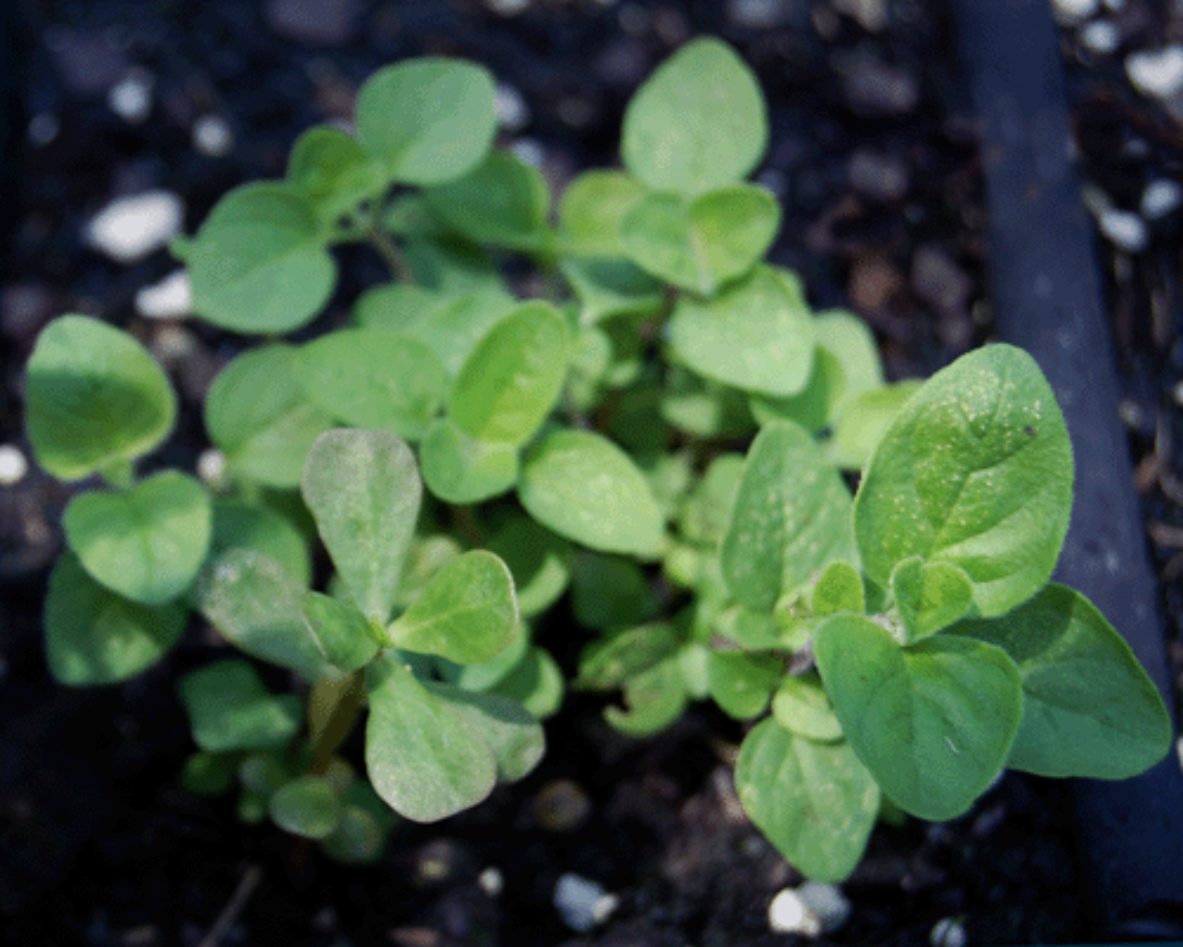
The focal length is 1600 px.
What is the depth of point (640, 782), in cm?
13.4
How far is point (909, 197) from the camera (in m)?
0.159
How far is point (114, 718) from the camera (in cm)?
13.5
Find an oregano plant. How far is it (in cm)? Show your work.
Position in the image: (576, 493)
Edge pixels: (27, 379), (1143, 673)
Apparent span = sqrt((1143 - 27)**2 + (673 - 379)**2) = 1154 px
True span ~ 8.3 cm
Distance from the camera = focal length * true span / apparent span = 1600 * 8.3 / 1154 = 11.5 cm
